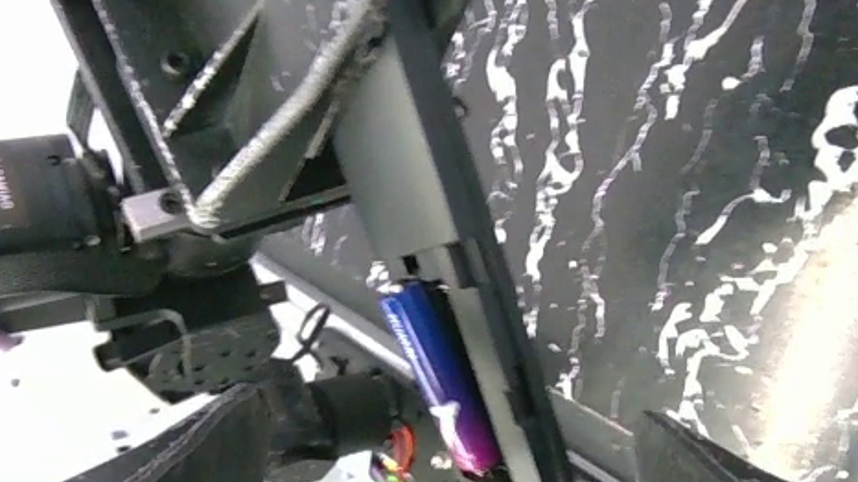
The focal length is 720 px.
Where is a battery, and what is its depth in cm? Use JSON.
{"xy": [417, 311], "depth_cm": 14.7}
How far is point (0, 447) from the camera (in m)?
0.307
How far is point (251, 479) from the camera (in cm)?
13.8
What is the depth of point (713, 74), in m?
0.358
